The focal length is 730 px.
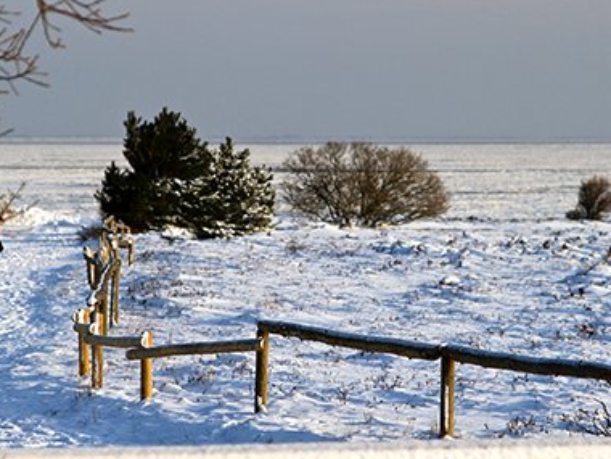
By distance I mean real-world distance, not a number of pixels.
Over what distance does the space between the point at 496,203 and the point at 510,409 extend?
50577 millimetres

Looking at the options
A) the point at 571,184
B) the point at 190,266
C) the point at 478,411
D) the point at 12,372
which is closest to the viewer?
the point at 478,411

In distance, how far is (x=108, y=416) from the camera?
28.8 ft

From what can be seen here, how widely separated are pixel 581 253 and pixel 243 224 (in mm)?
14004

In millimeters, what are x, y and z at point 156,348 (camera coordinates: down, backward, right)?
(1421, -8744, -1774)

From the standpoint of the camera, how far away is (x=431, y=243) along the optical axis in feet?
80.8

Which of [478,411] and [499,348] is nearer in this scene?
[478,411]

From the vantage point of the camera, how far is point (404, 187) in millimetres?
36178

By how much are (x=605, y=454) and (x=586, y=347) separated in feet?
36.3

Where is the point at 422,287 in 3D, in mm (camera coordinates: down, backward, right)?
(1439, -18080, 2901)

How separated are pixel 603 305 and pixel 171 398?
1015 centimetres

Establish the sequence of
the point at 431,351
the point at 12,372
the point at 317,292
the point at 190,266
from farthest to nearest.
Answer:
the point at 190,266 → the point at 317,292 → the point at 12,372 → the point at 431,351

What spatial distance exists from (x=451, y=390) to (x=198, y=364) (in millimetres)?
4989

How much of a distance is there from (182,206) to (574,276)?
50.5 ft

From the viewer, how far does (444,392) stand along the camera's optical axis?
724 centimetres

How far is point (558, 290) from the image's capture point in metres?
17.1

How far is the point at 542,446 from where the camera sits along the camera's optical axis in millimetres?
1857

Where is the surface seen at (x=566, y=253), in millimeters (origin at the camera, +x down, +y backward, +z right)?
(745, -22381, 8075)

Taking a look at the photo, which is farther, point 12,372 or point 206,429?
point 12,372

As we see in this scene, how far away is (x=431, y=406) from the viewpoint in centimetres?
894

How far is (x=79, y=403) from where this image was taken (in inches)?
369

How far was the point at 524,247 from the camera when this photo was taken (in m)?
23.8

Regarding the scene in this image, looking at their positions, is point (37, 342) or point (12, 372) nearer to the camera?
point (12, 372)
